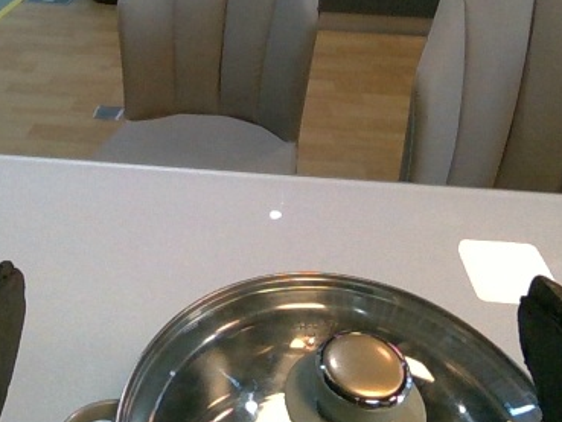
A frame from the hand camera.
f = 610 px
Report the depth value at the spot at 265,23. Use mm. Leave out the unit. 1373
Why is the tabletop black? It isn't; it's whitish grey.
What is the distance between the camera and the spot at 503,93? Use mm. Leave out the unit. 1161
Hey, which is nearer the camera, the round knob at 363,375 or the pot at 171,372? round knob
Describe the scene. A shiny metal pot with a glass lid and a metal-topped knob sits on a pale table. Two upholstered chairs stand on the far side, with a wood-look floor behind them. Dark gripper fingers show at the left and right edges.
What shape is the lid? Round.
